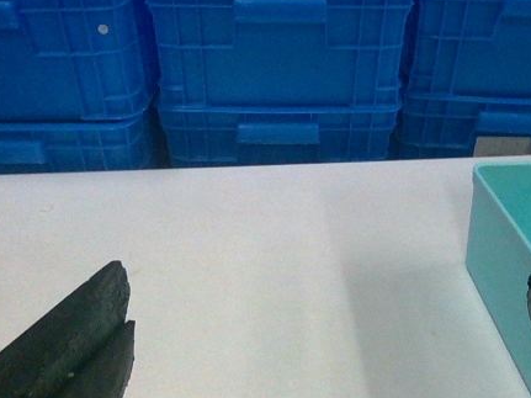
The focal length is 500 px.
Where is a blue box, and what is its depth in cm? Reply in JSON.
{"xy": [296, 38], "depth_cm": 57.9}
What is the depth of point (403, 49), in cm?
65.8
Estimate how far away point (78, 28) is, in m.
0.522
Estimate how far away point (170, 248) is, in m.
0.477
